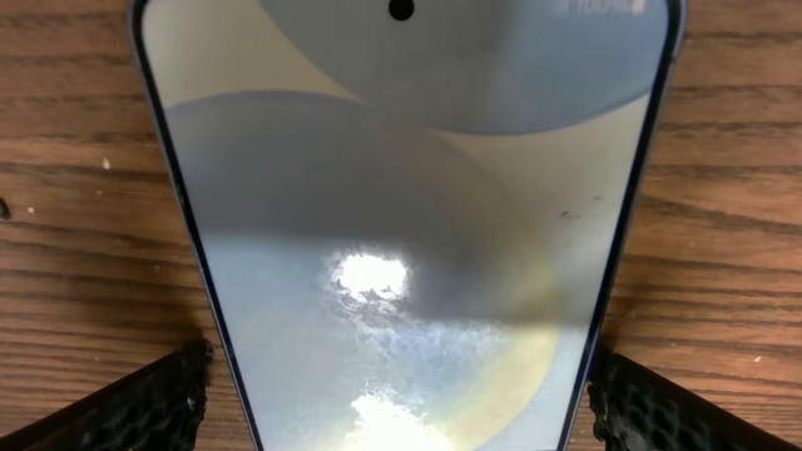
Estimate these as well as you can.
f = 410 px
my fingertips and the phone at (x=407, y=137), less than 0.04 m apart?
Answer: no
